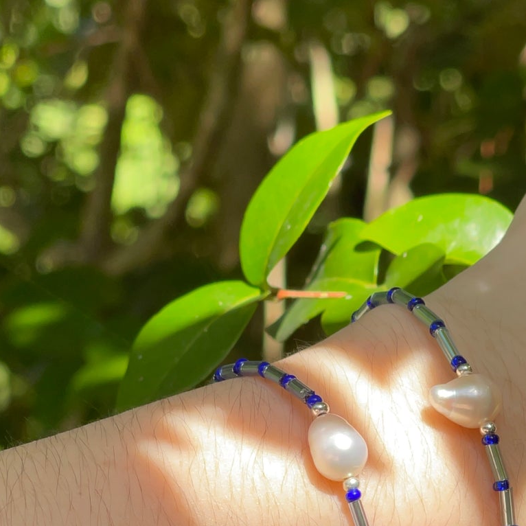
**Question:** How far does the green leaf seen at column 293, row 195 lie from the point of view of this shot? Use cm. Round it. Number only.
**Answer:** 28

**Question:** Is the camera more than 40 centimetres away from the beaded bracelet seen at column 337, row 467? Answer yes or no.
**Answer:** no

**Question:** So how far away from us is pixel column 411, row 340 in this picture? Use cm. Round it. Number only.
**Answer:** 27

